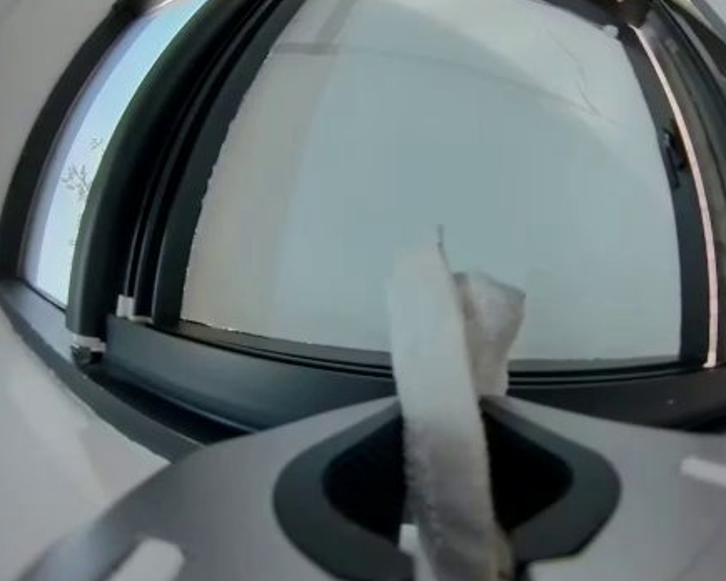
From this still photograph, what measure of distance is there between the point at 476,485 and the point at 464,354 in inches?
2.12

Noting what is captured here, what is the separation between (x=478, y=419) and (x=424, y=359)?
0.102 feet

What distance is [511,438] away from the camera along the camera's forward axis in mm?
70

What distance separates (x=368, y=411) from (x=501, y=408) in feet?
0.17

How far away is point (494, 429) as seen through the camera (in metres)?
0.08

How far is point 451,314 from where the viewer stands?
94 mm

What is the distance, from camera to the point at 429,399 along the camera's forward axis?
9.1 cm

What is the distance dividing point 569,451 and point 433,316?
66 millimetres

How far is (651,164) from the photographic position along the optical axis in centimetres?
19.6

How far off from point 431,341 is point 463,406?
28 millimetres

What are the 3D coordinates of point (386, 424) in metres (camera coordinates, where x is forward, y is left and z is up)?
(0.084, -0.007, -0.047)

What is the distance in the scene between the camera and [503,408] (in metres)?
0.08

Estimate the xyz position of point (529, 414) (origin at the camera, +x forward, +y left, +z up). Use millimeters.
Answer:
(70, -55, -45)

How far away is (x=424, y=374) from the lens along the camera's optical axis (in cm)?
9.4

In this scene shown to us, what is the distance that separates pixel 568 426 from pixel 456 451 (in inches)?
1.68

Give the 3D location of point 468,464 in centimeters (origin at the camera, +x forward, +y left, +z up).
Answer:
(8.1, -3.7, -6.8)

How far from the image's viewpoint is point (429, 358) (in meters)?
0.09

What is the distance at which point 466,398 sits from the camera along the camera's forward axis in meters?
0.09
